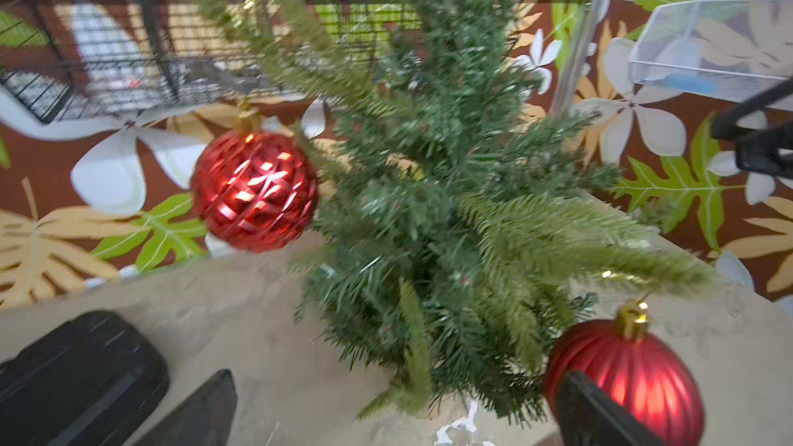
Does the black case at <49, 397> lie left or right of the jaws? Left
If the hand keeps moving straight where it points, how far until the fingertips are level with the black case at <49, 397> (cm)? 14 centimeters
My hand camera: how far up or down to the black case at <49, 397> from my aim (cm)? 20 centimeters down
